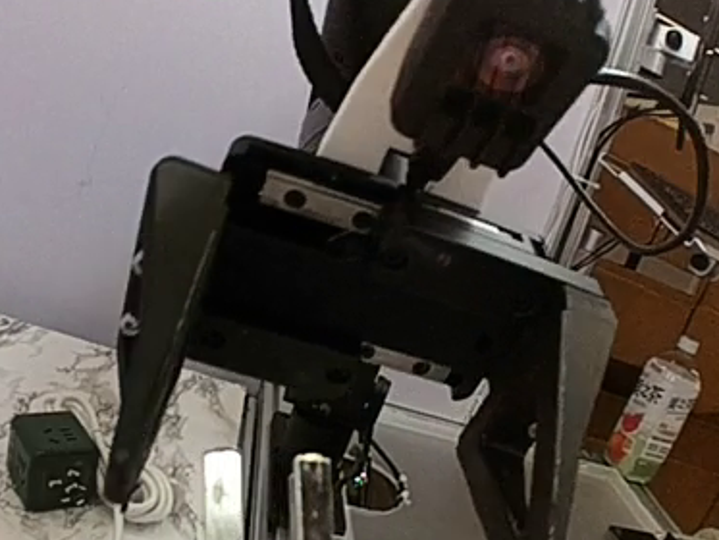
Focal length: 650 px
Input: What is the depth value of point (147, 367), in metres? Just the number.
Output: 0.12
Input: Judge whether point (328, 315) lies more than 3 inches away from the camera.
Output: Yes.
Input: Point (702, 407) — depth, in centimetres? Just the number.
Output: 232
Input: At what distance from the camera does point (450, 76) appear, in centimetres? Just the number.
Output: 14
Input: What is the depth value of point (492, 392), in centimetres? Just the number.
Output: 19
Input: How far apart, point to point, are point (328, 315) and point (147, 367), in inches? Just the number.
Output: 3
